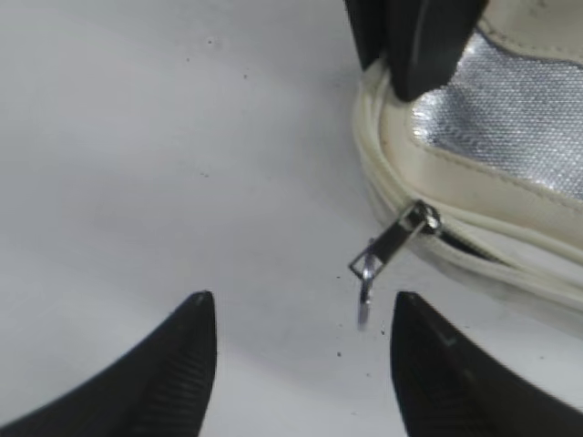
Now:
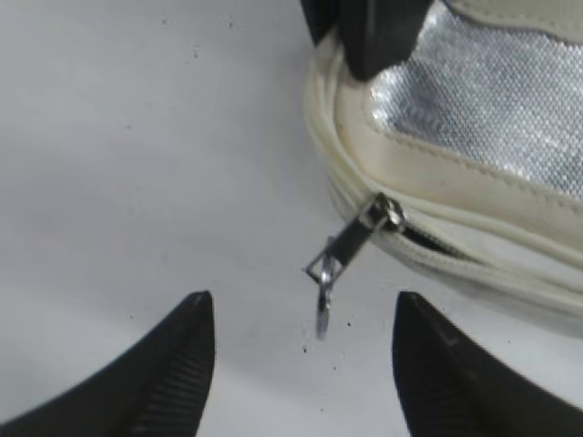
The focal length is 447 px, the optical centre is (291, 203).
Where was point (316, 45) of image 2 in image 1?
[364, 69]
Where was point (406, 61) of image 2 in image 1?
[446, 85]
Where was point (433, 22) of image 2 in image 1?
[471, 52]
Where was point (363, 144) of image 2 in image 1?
[404, 157]
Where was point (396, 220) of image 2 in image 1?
[434, 225]
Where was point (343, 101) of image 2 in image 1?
[388, 119]
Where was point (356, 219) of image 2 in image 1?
[396, 223]
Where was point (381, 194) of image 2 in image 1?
[420, 201]
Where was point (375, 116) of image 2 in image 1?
[416, 132]
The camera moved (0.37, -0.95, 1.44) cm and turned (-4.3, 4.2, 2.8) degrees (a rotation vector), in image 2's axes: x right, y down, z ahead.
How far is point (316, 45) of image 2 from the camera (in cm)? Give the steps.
In image 1: (364, 69)
Lens distortion: small
Without the rotation = (364, 69) rotated by (4.3, -4.2, -2.8) degrees = (325, 30)
Parallax in y = 30 - 45 = -15 px
Pixels from centre = 30 - 203 = -173 px
Depth = (focal length · move down - pixels from centre · move ahead) / parallax = (447 · (-0.95) - (-173) · 1.44) / (-15) = (-424.65 - (-249.12)) / (-15) = -175.53 / (-15) = 11.7 cm
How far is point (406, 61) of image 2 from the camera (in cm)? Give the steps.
In image 1: (446, 85)
Lens distortion: small
Without the rotation = (446, 85) rotated by (4.3, -4.2, -2.8) degrees = (407, 45)
Parallax in y = 45 - 61 = -16 px
Pixels from centre = 45 - 203 = -158 px
Depth = (focal length · move down - pixels from centre · move ahead) / parallax = (447 · (-0.95) - (-158) · 1.44) / (-16) = (-424.65 - (-227.52)) / (-16) = -197.13 / (-16) = 12.3 cm
